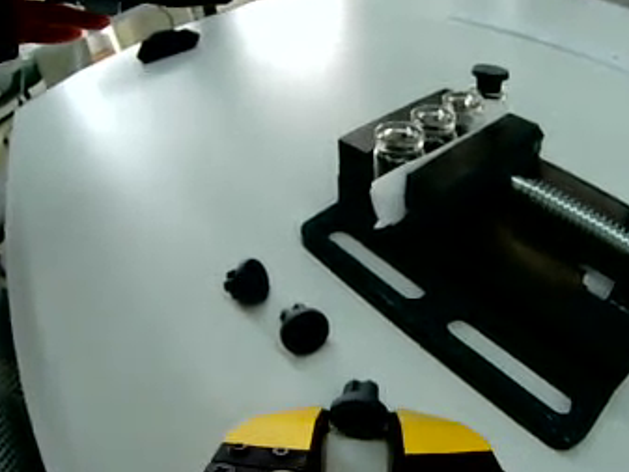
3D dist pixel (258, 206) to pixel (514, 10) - 582 mm
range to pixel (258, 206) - 217 mm
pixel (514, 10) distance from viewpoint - 514 mm
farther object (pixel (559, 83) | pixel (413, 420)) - pixel (559, 83)
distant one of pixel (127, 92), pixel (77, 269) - pixel (127, 92)
